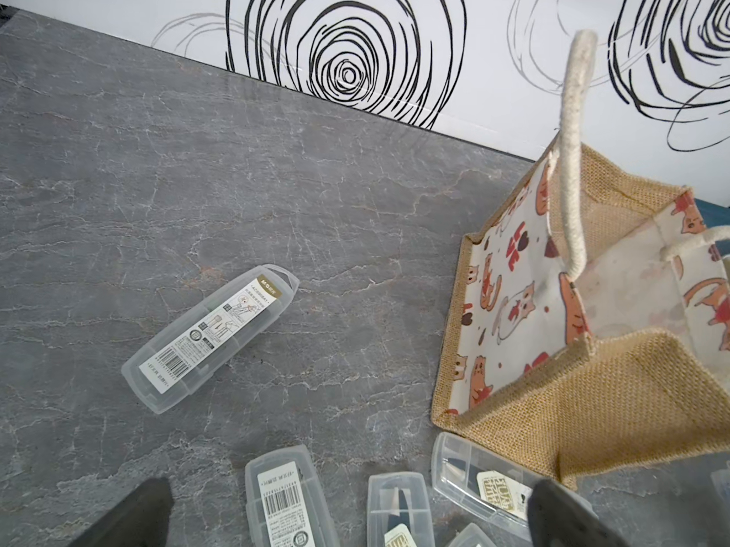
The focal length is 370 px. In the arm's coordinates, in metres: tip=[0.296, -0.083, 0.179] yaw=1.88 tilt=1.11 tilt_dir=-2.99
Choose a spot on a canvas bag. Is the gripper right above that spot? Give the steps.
Canvas bag: pixel (579, 340)
Going straight down, the gripper lands at: (268, 530)
Offset right in the image ≈ 0.133 m
Offset up in the image ≈ 0.073 m
Image right, in the arm's axes = (cos(yaw), sin(yaw)) = (cos(1.88), sin(1.88)) = (-0.304, 0.953)
Image up, in the arm's axes = (-sin(yaw), cos(yaw)) = (-0.953, -0.304)
Move = offset right * image right + offset up * image up = 0.133 * (-0.304, 0.953) + 0.073 * (-0.953, -0.304) = (-0.110, 0.105) m
New position = tip + move = (0.296, -0.083) + (-0.110, 0.105) = (0.186, 0.022) m
Length of the move = sqrt((-0.110)^2 + 0.105^2) = 0.152 m
Lined up (within 0.02 m)? 0.152 >= 0.02, so no
